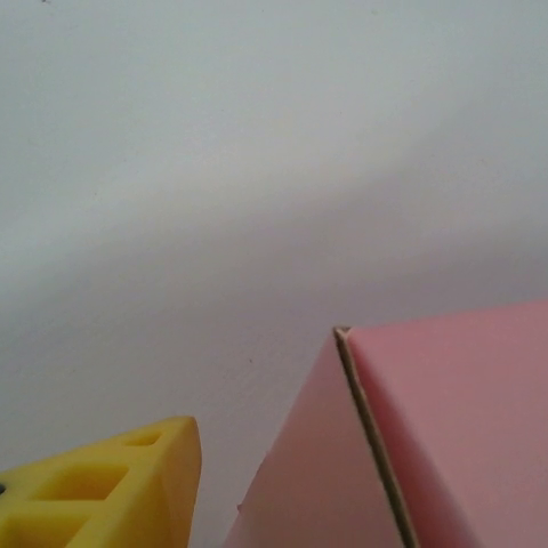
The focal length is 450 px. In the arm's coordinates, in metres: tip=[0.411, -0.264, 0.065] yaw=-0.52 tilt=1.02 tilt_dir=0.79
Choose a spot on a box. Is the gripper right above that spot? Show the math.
Box: at (493, 434)
Going straight down, the gripper lands at: (315, 440)
Gap right in the image ≈ 0.008 m
Gap up in the image ≈ -0.004 m
Image right, in the arm's axes = (cos(yaw), sin(yaw)) = (cos(-0.52), sin(-0.52)) = (0.868, -0.497)
Image up, in the arm's axes = (-sin(yaw), cos(yaw)) = (0.497, 0.868)
Move = gap right · image right + gap up · image up = 0.008 · (0.868, -0.497) + (-0.004) · (0.497, 0.868) = (0.005, -0.007) m
Target = tip + move = (0.411, -0.264) + (0.005, -0.007) = (0.416, -0.271) m
Distance to move = √(0.005² + (-0.007)²) = 0.009 m
Lined up (within 0.02 m)? 0.009 < 0.02, so yes
